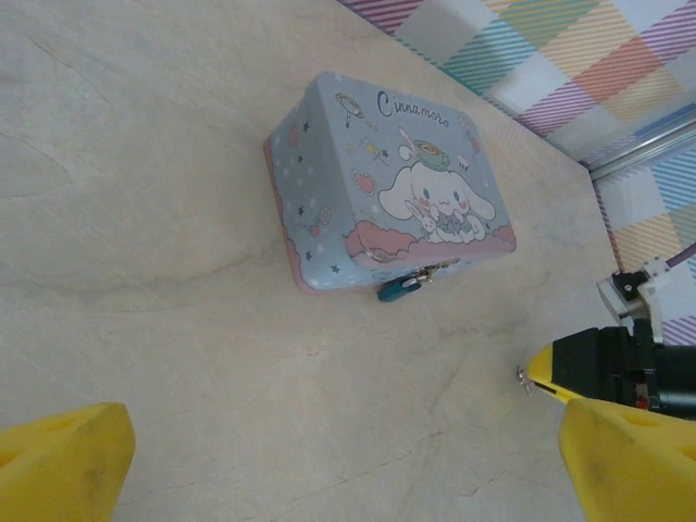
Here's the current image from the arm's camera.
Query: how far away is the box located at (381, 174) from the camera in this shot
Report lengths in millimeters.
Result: approx. 266 millimeters
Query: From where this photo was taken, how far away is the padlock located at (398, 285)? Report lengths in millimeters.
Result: approx. 324 millimeters
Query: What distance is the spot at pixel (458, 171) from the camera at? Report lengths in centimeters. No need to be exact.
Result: approx. 33 centimeters
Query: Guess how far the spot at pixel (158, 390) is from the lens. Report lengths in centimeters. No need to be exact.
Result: approx. 22 centimeters
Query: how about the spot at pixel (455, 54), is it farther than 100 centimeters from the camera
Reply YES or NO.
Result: NO
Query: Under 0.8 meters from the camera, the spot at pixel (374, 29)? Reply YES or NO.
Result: YES
